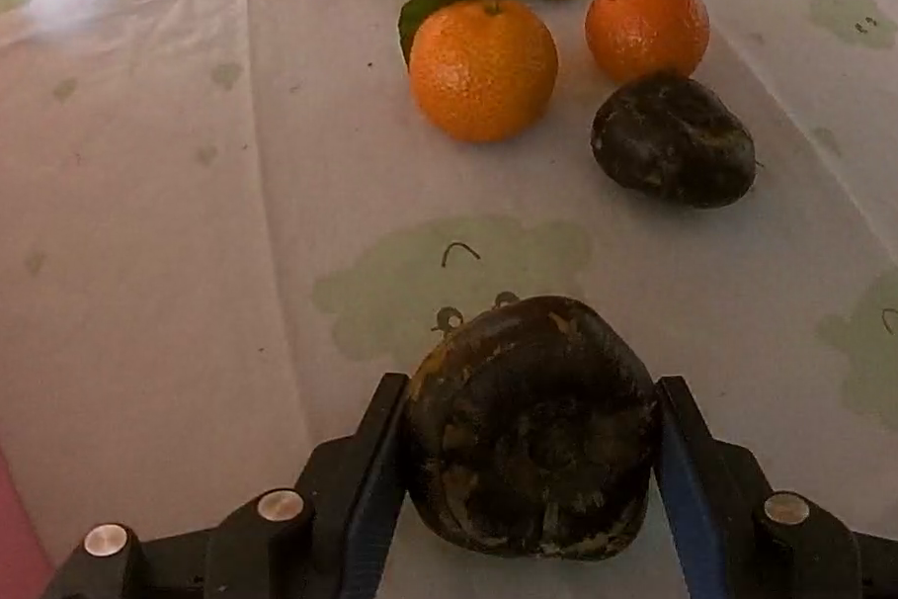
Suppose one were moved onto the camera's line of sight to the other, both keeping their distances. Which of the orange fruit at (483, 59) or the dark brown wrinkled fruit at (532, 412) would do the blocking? The dark brown wrinkled fruit
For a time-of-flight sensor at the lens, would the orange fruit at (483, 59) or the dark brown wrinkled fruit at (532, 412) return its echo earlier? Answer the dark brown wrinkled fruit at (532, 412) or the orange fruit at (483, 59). The dark brown wrinkled fruit
